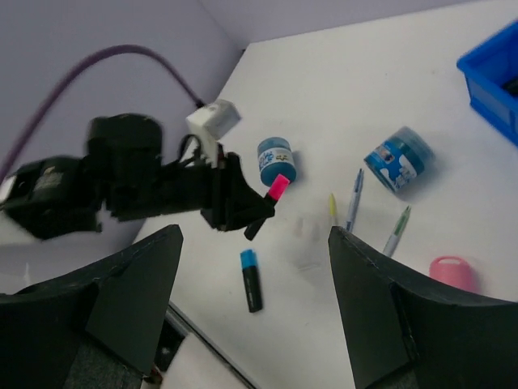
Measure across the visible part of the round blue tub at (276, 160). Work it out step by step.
True size ≈ 6.1 cm
Edges: (258, 164), (292, 157)
Size in pixels = √((292 - 258)² + (164 - 157)²) = 35 px
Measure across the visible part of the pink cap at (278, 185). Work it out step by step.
True size ≈ 3.4 cm
Edges: (271, 198), (285, 176)
Size in pixels = √((285 - 271)² + (198 - 176)²) = 26 px
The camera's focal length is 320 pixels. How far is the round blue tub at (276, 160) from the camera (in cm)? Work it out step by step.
Depth = focal length × true size / size in pixels = 320 × 6.1 / 35 = 55.8 cm
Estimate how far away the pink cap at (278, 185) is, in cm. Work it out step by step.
Depth = focal length × true size / size in pixels = 320 × 3.4 / 26 = 41.8 cm
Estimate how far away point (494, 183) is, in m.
0.382
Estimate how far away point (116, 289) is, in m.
0.088
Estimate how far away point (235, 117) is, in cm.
35.4
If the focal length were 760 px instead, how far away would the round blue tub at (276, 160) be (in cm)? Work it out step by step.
Depth = focal length × true size / size in pixels = 760 × 6.1 / 35 = 132.5 cm
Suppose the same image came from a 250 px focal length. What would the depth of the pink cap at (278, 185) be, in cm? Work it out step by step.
Depth = focal length × true size / size in pixels = 250 × 3.4 / 26 = 32.7 cm
